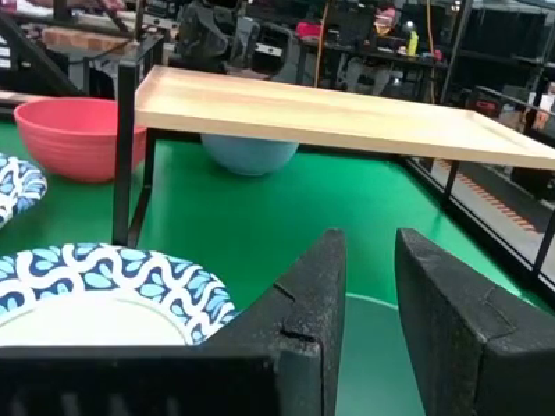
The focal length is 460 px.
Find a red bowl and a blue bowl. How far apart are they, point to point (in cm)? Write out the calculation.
Red bowl: pixel (71, 116), depth ≈ 57.0 cm
Blue bowl: pixel (248, 156), depth ≈ 60.3 cm
Gap across the image ≈ 22.3 cm
Depth gap = 60.3 − 57.0 = 3.3 cm
Straight-line distance = √(gap across the image² + depth gap²) = √(22.3² + 3.3²) = 22.5 cm
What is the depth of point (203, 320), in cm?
30.5
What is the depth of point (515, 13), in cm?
489.8
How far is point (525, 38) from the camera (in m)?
4.980
